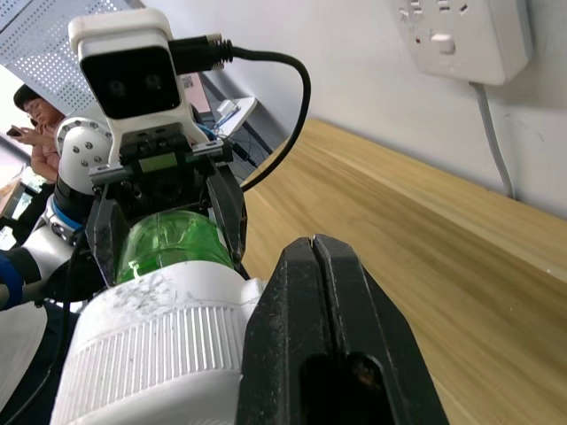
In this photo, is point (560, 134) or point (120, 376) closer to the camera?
point (120, 376)

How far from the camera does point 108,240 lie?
0.145 m

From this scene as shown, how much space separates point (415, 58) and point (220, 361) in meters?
0.279

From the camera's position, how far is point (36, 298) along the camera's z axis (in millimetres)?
306

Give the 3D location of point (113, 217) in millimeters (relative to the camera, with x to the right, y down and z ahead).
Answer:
(-78, 3, 158)

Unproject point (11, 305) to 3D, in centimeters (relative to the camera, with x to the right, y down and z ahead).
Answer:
(-22.8, 8.0, 28.7)

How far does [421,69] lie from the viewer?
0.913 ft

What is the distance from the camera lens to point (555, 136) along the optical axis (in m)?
0.262

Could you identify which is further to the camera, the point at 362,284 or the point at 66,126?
the point at 66,126

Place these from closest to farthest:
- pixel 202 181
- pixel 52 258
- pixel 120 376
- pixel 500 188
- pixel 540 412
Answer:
pixel 120 376
pixel 202 181
pixel 540 412
pixel 52 258
pixel 500 188

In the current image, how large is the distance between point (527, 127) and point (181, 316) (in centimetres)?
31.0

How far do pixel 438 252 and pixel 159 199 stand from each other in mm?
296

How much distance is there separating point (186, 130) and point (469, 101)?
0.251 metres

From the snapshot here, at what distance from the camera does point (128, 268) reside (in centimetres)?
12.0

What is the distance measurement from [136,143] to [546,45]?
0.253 meters

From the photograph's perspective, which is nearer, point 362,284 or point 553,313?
point 362,284

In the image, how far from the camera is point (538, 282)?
0.982ft

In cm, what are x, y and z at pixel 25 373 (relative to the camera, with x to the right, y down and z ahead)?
(-44.2, 28.0, 58.4)

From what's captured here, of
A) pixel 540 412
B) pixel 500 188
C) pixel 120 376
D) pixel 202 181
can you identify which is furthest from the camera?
pixel 500 188

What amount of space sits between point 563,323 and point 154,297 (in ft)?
1.061

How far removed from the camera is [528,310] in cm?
29.0

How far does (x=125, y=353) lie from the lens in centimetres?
7.3

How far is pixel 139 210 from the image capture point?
0.192 m
